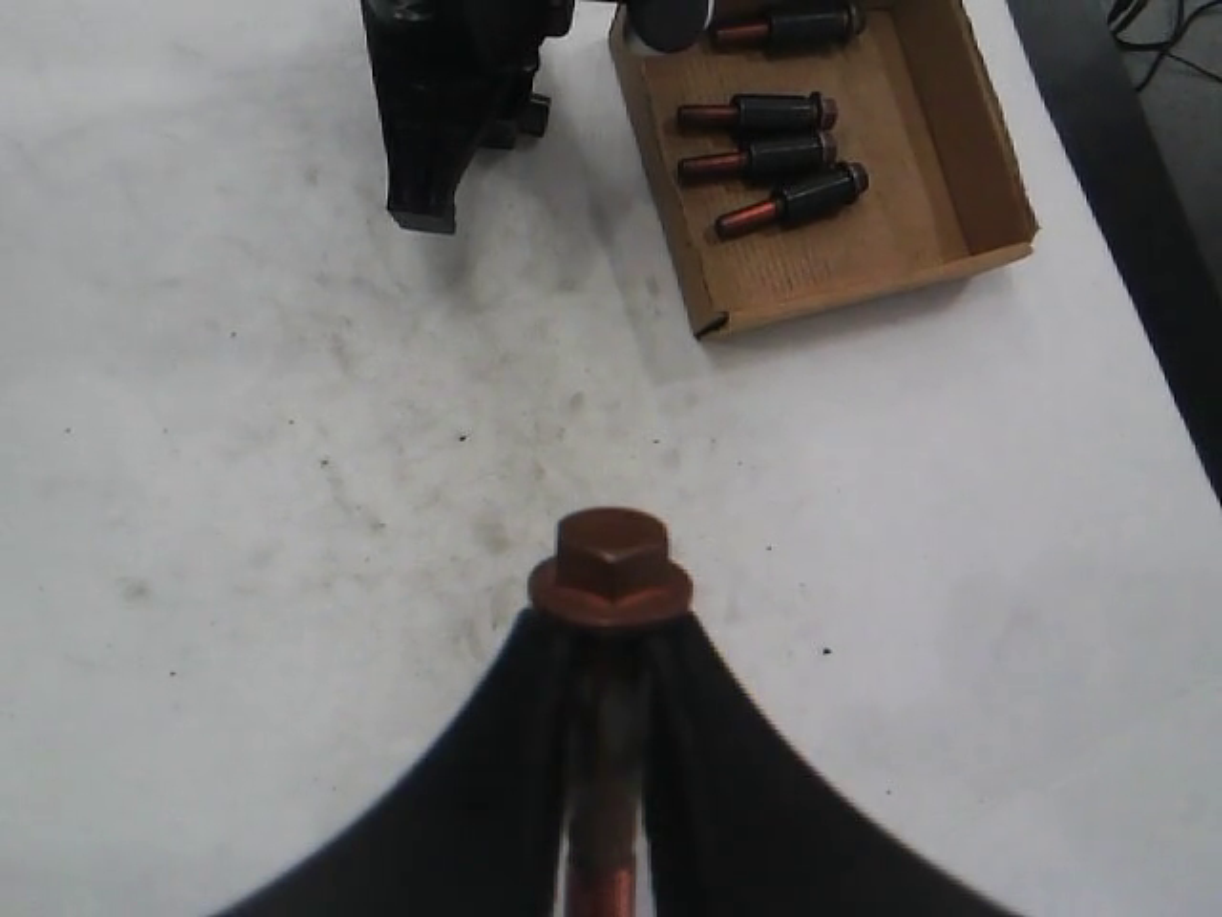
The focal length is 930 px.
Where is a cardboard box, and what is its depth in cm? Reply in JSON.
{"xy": [944, 211], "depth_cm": 45.3}
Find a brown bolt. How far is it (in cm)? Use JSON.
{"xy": [613, 577], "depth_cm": 10.7}
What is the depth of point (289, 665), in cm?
36.0
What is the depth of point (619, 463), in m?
0.401
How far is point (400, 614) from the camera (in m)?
0.372
